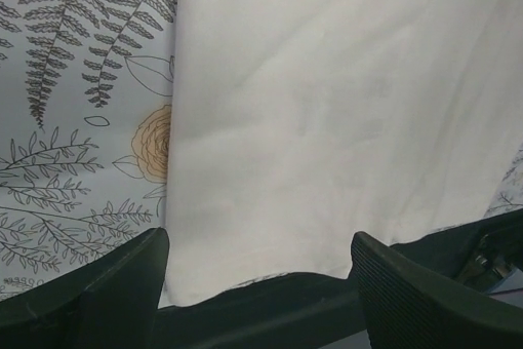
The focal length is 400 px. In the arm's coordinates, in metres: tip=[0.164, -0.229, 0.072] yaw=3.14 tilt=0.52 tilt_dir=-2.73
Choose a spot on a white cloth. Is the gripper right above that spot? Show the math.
White cloth: pixel (364, 83)
Going straight down, the gripper lands at: (200, 159)
Gap right in the picture ≈ 0.090 m
Gap up in the picture ≈ 0.021 m
Picture right, in the arm's axes = (cos(yaw), sin(yaw)) = (cos(3.14), sin(3.14)) = (-1.000, 0.002)
Picture up, in the arm's axes = (-sin(yaw), cos(yaw)) = (-0.002, -1.000)
Move = gap right × picture right + gap up × picture up = 0.090 × (-1.000, 0.002) + 0.021 × (-0.002, -1.000) = (-0.090, -0.021) m
Goal = tip + move = (0.164, -0.229) + (-0.090, -0.021) = (0.074, -0.250) m
Length of the move = √((-0.090)² + (-0.021)²) = 0.092 m
Lined up (within 0.02 m)? 0.092 ≥ 0.02, so no
